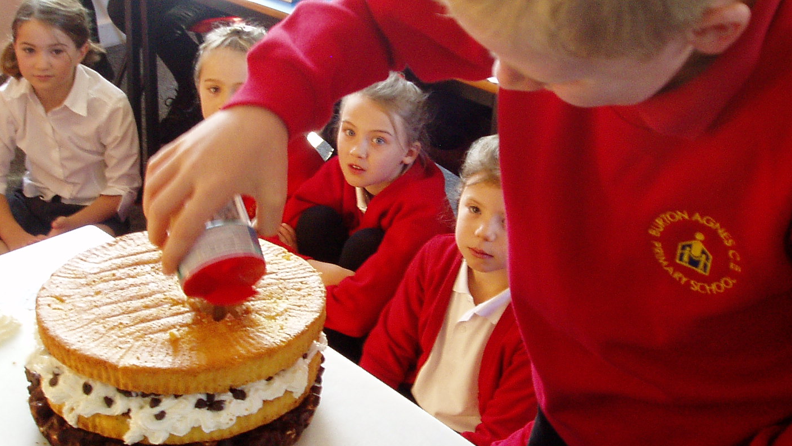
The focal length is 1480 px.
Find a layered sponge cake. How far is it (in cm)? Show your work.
Location: (174, 366)
Edges: (27, 366), (318, 366)
Apparent span = 318 - 27 = 291 px
Actual span: about 22.6 cm
Depth = focal length * actual span / apparent span = 1480 * 22.6 / 291 = 114.9 cm
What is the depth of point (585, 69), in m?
0.940
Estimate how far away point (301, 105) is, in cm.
116.5
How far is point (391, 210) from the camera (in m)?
2.308
